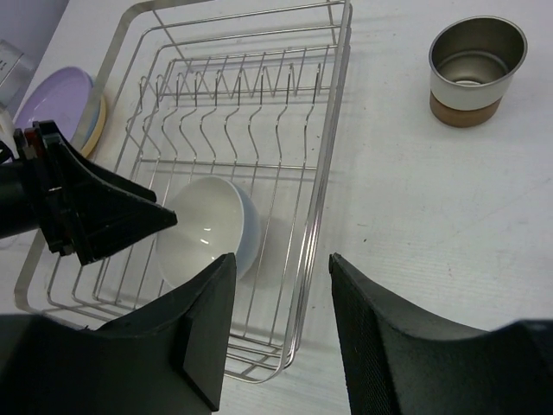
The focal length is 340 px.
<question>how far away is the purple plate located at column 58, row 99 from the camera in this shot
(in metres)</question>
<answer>0.586m.</answer>
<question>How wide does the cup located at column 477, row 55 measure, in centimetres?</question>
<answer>7.8cm.</answer>
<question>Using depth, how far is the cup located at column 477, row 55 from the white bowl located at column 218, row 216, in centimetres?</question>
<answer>31.2cm.</answer>
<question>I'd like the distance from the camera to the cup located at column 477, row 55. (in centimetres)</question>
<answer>33.8cm.</answer>
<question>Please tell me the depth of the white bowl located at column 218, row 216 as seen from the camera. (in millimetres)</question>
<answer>364mm.</answer>
